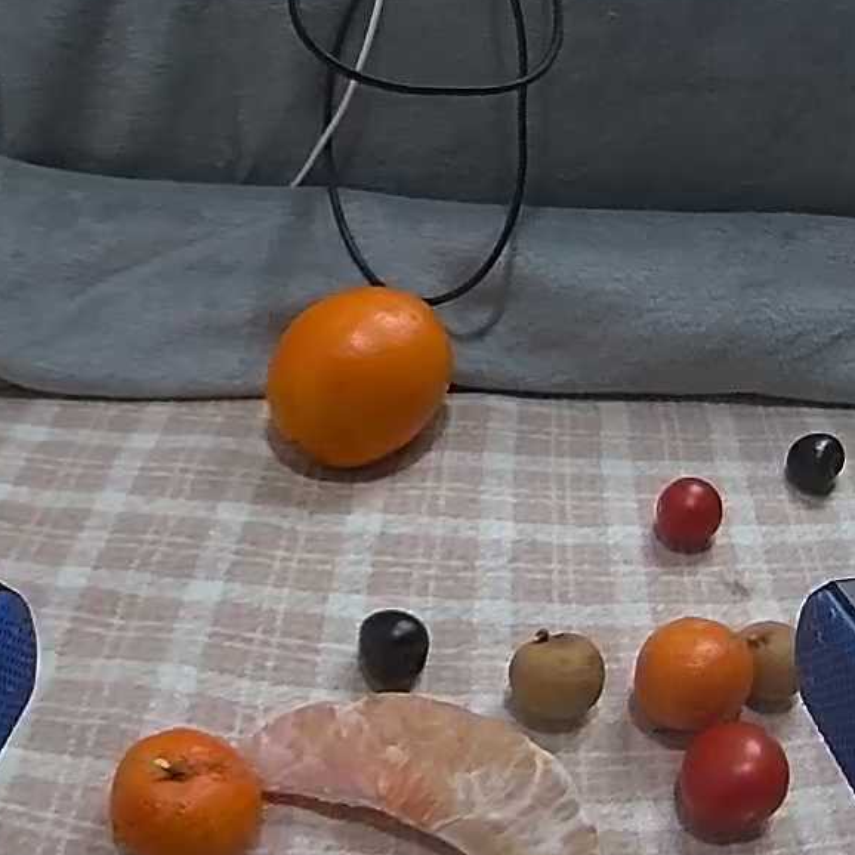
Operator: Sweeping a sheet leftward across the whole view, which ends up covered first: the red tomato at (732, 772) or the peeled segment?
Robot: The red tomato
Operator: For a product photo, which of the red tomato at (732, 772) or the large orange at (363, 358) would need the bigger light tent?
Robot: The large orange
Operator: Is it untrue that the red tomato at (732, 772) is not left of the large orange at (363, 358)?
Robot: No
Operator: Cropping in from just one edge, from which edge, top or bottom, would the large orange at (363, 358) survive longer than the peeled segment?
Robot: Bottom
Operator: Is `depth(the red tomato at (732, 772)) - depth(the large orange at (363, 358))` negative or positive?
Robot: Negative
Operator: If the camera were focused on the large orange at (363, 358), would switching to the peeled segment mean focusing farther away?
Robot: No
